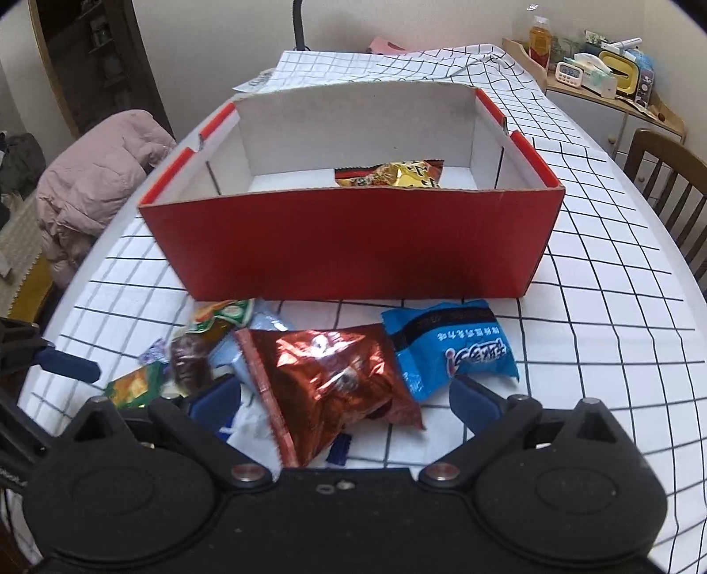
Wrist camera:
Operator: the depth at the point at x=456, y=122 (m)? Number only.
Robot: 0.322
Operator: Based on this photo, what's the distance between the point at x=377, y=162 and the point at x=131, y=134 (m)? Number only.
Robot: 0.955
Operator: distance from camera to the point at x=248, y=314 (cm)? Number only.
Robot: 22.3
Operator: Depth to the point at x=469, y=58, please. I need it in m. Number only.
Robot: 0.633
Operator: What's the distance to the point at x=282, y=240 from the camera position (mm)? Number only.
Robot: 205
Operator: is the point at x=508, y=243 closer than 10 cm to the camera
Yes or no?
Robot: no
